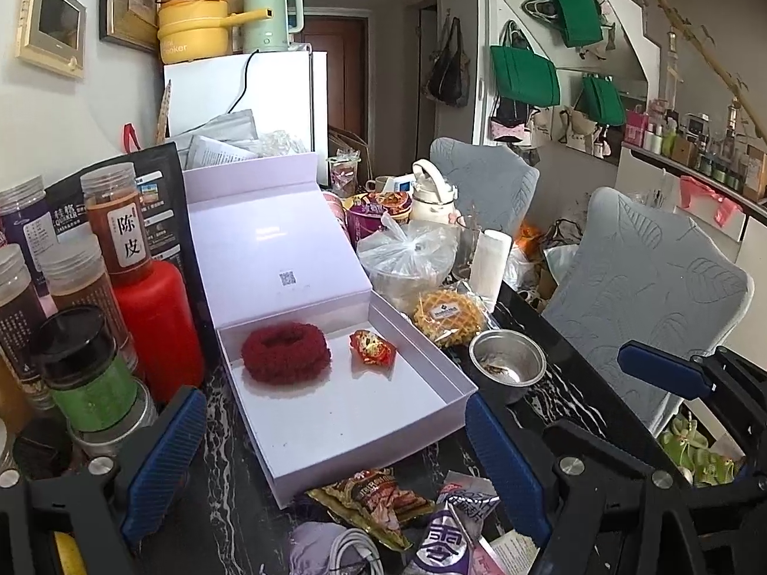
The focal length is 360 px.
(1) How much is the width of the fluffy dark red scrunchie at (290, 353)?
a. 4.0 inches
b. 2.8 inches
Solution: a
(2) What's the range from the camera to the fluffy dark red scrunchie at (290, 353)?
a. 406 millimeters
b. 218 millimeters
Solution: a
